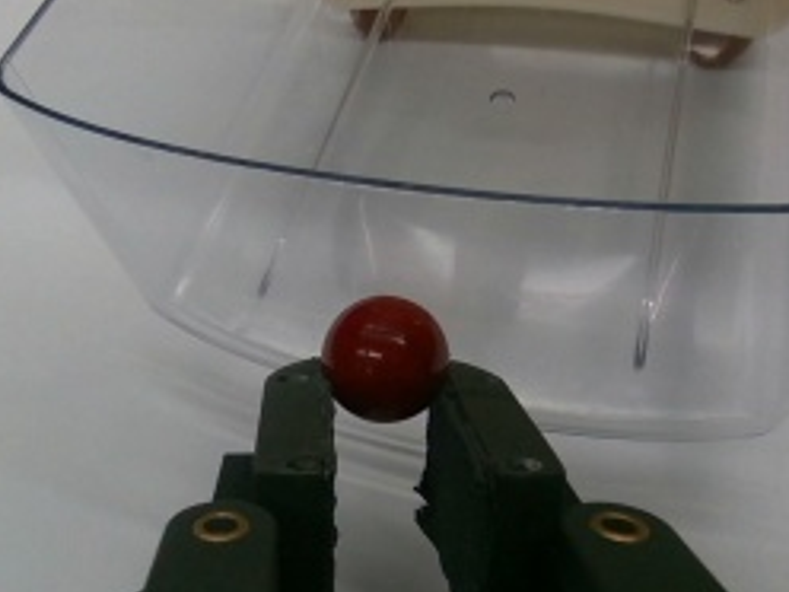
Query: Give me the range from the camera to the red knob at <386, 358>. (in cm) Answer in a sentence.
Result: The distance between the lens and the red knob at <386, 358> is 9 cm.
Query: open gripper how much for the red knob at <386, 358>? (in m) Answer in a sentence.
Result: Edge to edge, the red knob at <386, 358> spans 0.02 m.
